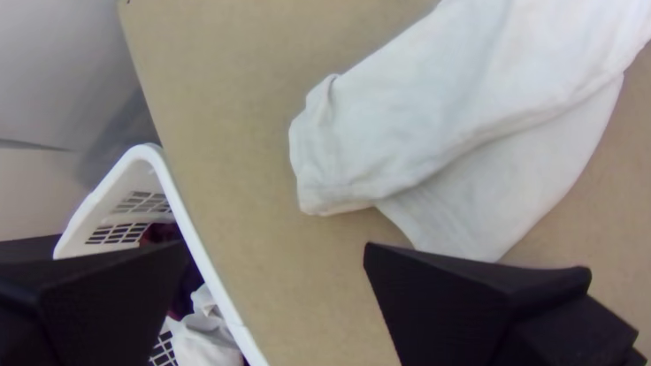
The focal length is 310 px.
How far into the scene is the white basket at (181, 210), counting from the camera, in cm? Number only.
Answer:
26.9
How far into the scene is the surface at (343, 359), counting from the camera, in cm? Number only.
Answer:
22.3
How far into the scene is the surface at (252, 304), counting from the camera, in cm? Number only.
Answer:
24.7
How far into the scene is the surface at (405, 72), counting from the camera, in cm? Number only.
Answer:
16.9
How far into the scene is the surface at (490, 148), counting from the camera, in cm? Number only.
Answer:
15.5
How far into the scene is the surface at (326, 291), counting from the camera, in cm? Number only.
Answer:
22.6
